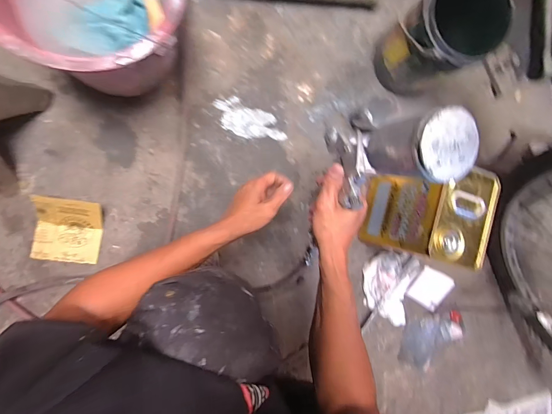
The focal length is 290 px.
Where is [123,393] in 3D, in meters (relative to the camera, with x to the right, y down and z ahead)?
(-0.093, 0.114, 0.178)

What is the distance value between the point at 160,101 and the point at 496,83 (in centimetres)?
85.4

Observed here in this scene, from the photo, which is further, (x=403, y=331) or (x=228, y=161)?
(x=403, y=331)

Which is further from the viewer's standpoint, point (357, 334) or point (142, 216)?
point (142, 216)

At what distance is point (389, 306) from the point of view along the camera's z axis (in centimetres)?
71.9

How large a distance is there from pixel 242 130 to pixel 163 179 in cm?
20.2

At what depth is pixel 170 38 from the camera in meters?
0.407

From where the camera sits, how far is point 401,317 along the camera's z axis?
73.9 cm

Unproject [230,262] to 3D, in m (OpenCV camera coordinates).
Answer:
(-0.102, 0.123, 0.648)

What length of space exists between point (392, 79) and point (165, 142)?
53.8 cm

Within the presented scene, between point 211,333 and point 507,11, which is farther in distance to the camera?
point 507,11

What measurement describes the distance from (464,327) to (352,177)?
0.688 meters

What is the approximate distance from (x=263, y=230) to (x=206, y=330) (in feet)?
1.391

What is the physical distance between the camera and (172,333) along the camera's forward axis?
0.246 metres

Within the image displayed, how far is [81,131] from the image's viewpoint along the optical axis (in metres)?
0.577

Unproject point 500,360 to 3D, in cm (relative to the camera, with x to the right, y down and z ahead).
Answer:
(63.7, 43.6, 82.4)

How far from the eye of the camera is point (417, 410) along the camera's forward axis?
765 mm

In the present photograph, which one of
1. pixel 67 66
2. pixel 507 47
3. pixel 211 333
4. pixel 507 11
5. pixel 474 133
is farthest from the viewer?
pixel 507 47

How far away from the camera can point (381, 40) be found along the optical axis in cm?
69.7

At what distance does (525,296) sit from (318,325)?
68.6cm

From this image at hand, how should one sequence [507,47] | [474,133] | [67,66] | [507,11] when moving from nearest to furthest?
[474,133], [67,66], [507,11], [507,47]

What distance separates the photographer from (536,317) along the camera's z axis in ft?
2.440

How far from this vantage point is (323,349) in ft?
1.304
